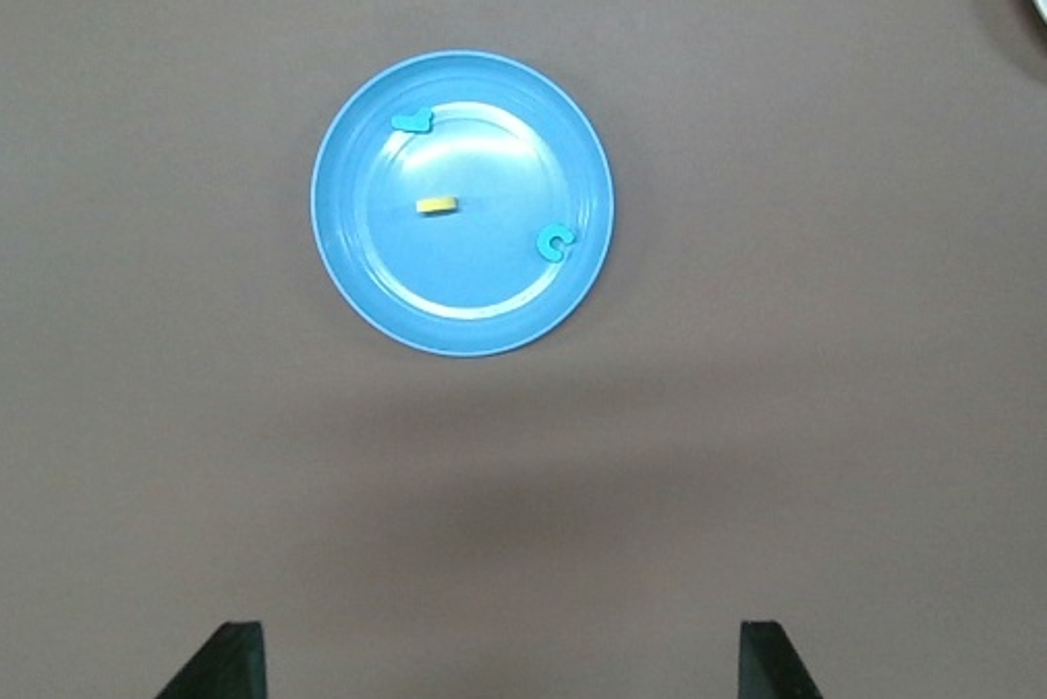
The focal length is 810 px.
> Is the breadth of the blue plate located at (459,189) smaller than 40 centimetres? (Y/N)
Y
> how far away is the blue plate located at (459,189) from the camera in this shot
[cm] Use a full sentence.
The depth of the blue plate located at (459,189) is 53.9 centimetres.
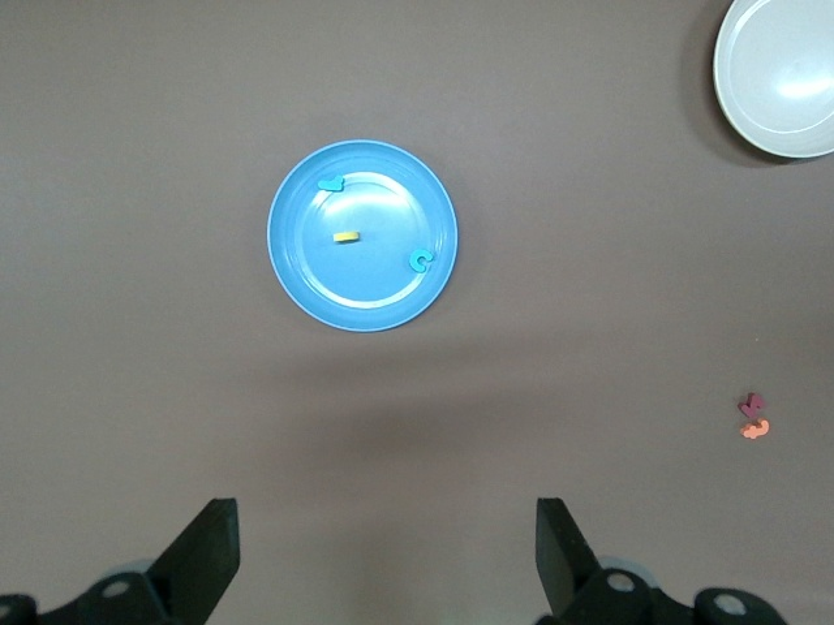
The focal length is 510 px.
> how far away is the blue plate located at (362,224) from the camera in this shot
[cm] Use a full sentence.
The depth of the blue plate located at (362,224) is 53.9 centimetres.
